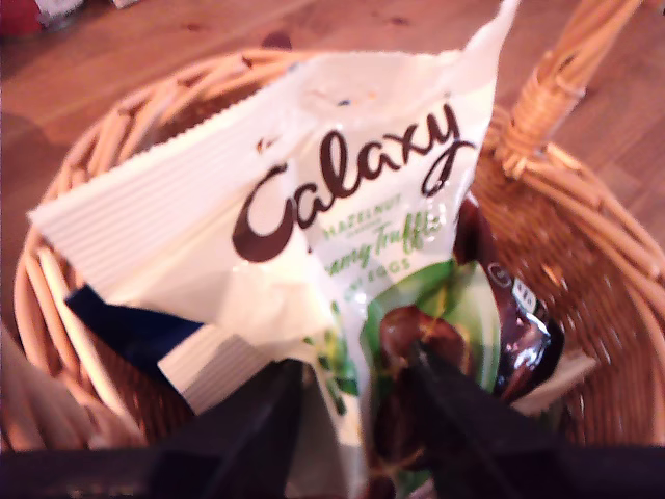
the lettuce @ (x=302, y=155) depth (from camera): No lettuce in this image
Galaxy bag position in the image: (x=343, y=208)
